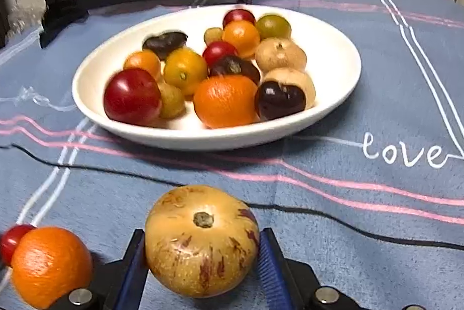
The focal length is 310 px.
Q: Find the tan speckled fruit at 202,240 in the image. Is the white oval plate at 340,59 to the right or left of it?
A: Right.
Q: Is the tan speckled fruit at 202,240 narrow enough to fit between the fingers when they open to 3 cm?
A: No.
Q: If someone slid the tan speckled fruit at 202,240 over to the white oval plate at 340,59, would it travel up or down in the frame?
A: Up.
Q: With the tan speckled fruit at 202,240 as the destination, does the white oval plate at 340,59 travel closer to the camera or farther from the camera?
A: Closer.
